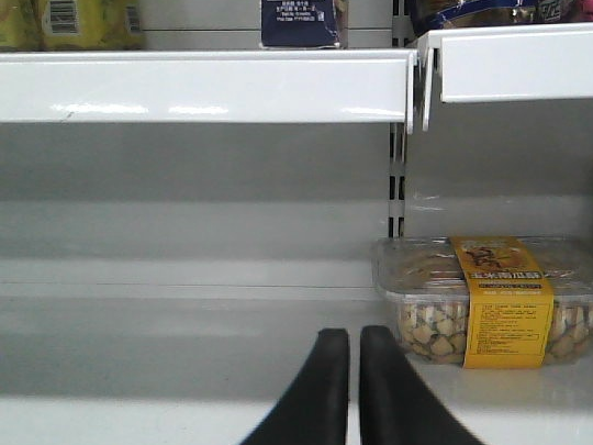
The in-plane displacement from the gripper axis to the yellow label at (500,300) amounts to 5.3 in right and 6.3 in down.
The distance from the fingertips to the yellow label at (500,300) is 15.2 in.
